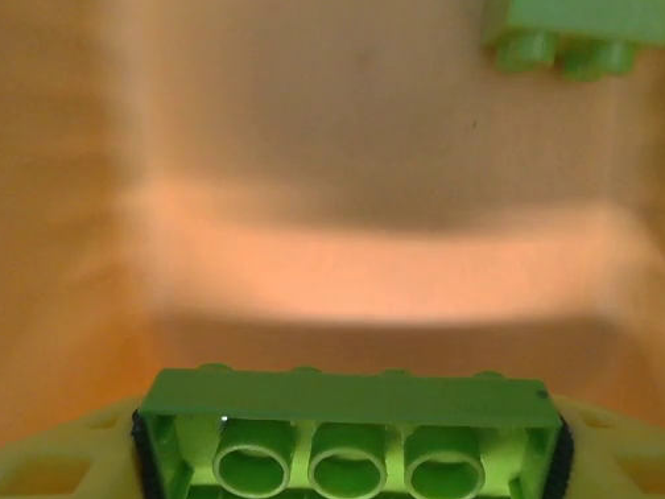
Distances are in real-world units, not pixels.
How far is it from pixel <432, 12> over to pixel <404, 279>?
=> around 2.8 inches
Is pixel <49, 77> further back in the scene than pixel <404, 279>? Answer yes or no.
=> no
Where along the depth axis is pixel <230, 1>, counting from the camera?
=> around 5.3 inches
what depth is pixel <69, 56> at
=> around 5.0 inches
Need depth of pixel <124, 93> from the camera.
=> around 5.5 inches
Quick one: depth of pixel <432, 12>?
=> around 5.0 inches
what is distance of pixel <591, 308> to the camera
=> around 5.4 inches
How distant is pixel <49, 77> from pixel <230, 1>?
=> around 1.9 inches
